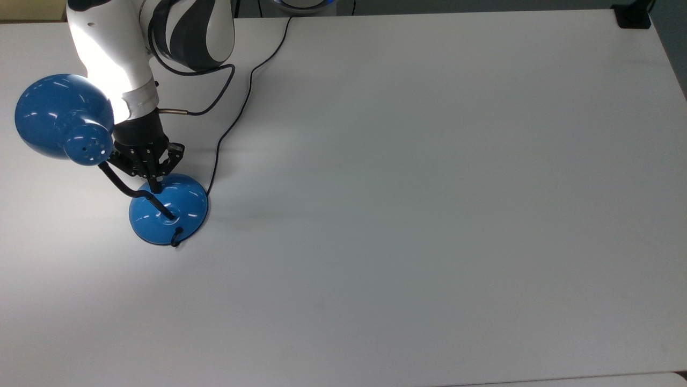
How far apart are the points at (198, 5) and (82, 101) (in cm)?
21.6
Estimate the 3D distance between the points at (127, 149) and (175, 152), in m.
0.075
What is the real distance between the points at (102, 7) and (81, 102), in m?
0.150
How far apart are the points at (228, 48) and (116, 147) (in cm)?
25.6
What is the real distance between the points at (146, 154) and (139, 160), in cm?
2.1
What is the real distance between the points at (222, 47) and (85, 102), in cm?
20.9
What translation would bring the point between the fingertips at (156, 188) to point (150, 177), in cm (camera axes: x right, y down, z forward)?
0.1, -2.0, -3.1
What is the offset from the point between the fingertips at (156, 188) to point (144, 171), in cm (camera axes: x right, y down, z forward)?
-0.3, -2.9, -4.7
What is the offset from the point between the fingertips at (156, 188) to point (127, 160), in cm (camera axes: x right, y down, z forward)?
-3.0, -4.8, -5.1
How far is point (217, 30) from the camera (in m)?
0.660
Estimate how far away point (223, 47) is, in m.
0.677
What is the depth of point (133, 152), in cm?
77.4
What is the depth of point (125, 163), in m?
0.804
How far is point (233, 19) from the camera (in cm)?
69.2
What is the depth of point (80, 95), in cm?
68.5
